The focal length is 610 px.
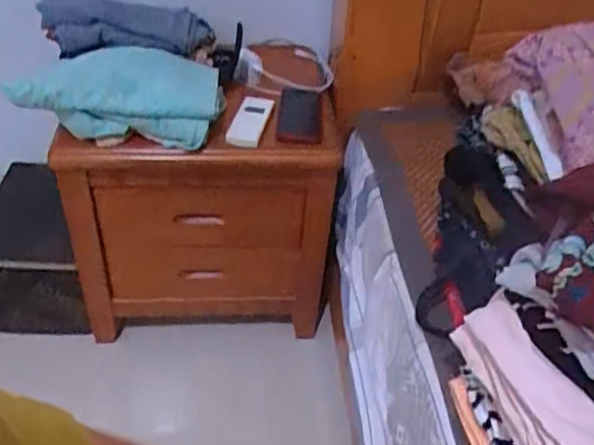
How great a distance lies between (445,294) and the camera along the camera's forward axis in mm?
771

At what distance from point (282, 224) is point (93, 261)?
0.384 meters

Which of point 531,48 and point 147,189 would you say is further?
point 147,189

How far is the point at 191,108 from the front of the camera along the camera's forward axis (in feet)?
3.310

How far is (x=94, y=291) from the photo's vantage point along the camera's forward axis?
1.241 meters

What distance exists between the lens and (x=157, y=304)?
1269 millimetres

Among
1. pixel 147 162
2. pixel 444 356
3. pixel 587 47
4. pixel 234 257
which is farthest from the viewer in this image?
pixel 234 257

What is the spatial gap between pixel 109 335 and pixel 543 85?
41.09 inches

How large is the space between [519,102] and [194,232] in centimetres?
67.3

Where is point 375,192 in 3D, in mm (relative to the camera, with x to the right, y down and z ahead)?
(127, -48, 1005)

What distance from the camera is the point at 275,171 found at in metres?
1.052

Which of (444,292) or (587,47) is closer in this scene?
(587,47)

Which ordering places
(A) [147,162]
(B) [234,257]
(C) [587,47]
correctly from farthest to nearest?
(B) [234,257] → (A) [147,162] → (C) [587,47]

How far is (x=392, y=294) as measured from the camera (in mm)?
861

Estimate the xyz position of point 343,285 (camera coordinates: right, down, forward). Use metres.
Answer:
(0.084, 0.114, 1.109)

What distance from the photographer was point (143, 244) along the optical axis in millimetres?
1169

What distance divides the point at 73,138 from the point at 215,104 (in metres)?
0.244

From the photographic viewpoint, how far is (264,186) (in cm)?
108.0

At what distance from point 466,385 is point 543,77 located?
0.330m

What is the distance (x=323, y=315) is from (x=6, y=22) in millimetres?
900

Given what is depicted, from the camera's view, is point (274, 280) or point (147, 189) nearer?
point (147, 189)

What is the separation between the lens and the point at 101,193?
1079 mm

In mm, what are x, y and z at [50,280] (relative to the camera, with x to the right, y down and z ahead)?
(-498, 117, 1222)
